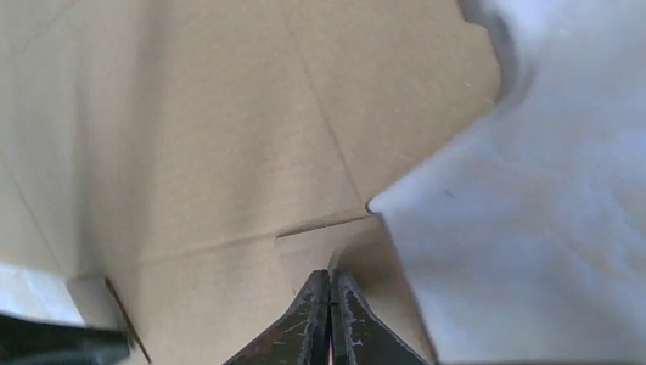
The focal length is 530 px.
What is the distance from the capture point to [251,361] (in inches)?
3.24

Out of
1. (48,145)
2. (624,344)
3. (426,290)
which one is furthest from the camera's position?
(48,145)

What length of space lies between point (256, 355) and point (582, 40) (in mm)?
84

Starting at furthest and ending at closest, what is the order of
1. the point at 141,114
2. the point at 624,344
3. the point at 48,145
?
the point at 48,145 > the point at 141,114 > the point at 624,344

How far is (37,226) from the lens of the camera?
244 millimetres

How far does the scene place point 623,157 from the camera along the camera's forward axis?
0.336ft

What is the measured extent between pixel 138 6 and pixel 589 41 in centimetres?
12.7

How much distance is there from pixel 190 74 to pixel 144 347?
13.0cm

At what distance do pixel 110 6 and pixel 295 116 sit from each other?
0.243 ft

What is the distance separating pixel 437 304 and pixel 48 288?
206 mm

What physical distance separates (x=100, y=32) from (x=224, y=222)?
0.074 m

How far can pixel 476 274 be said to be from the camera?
129mm

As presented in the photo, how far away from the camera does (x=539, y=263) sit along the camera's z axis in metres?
0.119

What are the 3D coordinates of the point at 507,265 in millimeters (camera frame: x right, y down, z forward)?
(45, 20, 124)

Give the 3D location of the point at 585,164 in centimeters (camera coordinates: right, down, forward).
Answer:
(5.5, -0.4, 10.7)

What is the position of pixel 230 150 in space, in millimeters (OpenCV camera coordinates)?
(-28, -10, 161)

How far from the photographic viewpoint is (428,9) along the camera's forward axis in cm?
11.4

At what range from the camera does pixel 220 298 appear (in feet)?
0.617

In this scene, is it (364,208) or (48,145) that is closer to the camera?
(364,208)

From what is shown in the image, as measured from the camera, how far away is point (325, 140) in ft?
0.462

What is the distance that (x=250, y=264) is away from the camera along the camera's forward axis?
173 millimetres

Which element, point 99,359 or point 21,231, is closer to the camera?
point 99,359
